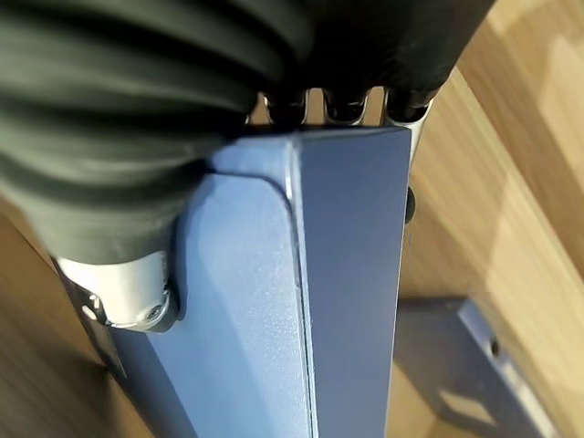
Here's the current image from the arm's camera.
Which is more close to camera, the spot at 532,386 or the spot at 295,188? The spot at 295,188.
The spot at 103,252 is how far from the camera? 0.069 m.
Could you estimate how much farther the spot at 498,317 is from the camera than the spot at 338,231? 0.305 m.
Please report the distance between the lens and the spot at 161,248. 0.078 m.
